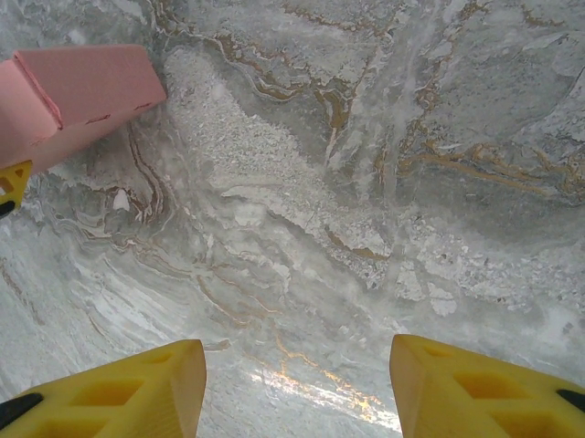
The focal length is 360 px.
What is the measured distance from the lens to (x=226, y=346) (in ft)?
0.779

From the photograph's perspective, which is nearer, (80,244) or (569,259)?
(569,259)

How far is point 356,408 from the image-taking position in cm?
19.2

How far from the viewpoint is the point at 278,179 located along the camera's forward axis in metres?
0.224

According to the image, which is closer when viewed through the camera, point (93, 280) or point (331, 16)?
point (331, 16)

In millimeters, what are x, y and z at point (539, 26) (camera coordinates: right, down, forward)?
(111, -87, 160)

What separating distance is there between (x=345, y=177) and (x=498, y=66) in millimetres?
91

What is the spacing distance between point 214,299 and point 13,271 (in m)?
0.285

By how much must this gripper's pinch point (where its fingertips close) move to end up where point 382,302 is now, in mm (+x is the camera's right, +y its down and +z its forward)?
(46, 9, 95)

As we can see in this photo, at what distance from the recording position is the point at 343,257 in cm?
20.0

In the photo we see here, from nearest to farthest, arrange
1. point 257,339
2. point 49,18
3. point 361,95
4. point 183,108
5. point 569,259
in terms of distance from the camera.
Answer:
1. point 569,259
2. point 361,95
3. point 257,339
4. point 183,108
5. point 49,18

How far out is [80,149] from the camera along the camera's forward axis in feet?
0.996

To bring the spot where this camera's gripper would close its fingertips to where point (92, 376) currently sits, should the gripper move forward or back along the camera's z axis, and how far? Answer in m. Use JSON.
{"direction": "back", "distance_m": 0.021}

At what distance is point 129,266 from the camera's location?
0.289 meters

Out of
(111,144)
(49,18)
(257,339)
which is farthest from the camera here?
(49,18)

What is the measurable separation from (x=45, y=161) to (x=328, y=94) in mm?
212

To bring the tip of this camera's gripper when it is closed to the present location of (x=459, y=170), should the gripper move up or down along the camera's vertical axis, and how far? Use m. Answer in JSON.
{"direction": "up", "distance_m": 0.059}

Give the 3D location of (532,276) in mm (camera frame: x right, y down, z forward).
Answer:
(106, 26, 157)

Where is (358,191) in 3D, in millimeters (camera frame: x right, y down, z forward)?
(36, -16, 198)

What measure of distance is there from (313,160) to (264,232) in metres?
0.055

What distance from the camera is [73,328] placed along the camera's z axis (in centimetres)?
32.4

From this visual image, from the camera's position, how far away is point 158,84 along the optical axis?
27.4cm

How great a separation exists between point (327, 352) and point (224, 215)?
0.111m

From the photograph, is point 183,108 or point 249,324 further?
point 183,108

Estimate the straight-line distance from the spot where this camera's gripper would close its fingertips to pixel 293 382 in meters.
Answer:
0.134

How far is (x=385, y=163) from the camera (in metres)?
0.191

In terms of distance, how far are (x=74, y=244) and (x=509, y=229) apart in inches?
13.62
